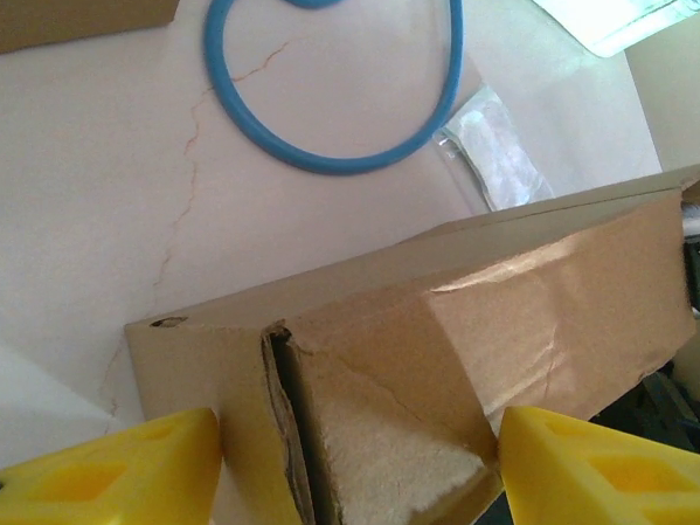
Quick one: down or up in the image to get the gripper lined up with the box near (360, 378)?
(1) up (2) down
1
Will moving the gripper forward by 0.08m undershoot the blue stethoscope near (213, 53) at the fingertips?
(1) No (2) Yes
2
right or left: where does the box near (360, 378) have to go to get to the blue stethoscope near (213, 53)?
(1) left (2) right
1
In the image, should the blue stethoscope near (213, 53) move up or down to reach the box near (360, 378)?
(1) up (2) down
2
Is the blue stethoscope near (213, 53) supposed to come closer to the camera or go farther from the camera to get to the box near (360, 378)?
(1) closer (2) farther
1
